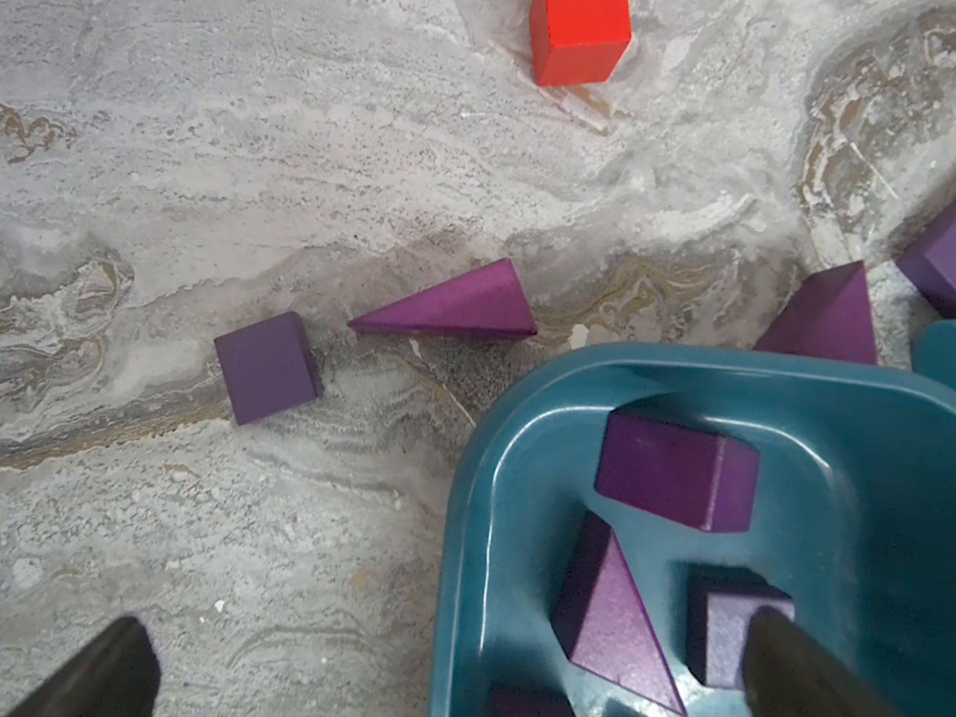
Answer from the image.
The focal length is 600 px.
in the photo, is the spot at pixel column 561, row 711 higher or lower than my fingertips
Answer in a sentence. The spot at pixel column 561, row 711 is lower in the photo.
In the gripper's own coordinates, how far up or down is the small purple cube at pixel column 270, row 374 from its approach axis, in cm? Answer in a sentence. The gripper should go 2.6 centimetres down.
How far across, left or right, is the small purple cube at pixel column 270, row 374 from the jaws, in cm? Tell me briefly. 6.1 centimetres to the left, roughly.
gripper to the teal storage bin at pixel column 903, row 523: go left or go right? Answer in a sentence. That's right.
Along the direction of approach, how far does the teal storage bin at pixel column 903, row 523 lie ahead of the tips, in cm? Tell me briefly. 8.1 centimetres or so.
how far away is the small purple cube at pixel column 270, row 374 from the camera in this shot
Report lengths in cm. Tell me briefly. About 20.5 centimetres.
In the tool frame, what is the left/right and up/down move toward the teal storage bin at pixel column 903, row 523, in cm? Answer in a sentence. Move 14.9 centimetres to the right and 6.1 centimetres down.
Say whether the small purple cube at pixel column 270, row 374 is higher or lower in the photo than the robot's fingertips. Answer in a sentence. In the photo, the small purple cube at pixel column 270, row 374 appears higher than the robot's fingertips.
